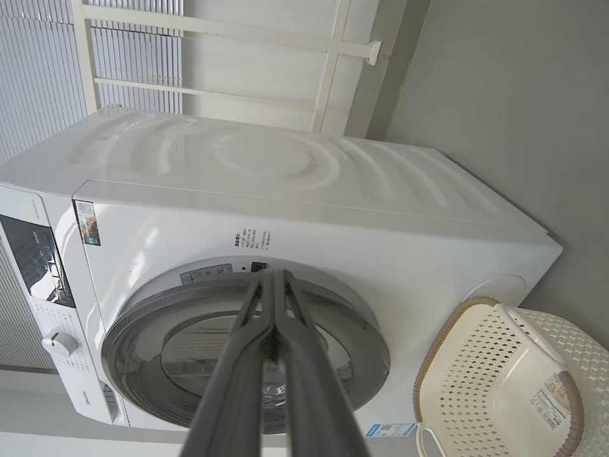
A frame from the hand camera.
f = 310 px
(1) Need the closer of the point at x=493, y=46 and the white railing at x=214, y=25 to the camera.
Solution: point at x=493, y=46
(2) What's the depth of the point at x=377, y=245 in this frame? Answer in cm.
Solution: 43.1
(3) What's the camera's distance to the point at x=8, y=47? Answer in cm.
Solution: 87.0
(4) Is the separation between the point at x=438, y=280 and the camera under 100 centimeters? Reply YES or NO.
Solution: YES
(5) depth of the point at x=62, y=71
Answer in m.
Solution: 0.940
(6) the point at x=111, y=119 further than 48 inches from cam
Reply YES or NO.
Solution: NO
